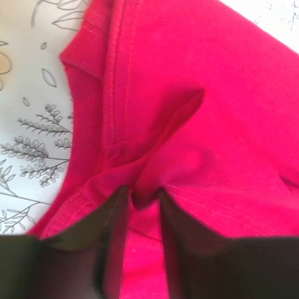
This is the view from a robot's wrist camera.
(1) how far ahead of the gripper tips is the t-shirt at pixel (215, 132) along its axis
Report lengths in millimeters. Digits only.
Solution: 23
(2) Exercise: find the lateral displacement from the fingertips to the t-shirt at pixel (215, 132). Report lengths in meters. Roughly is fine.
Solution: 0.04 right
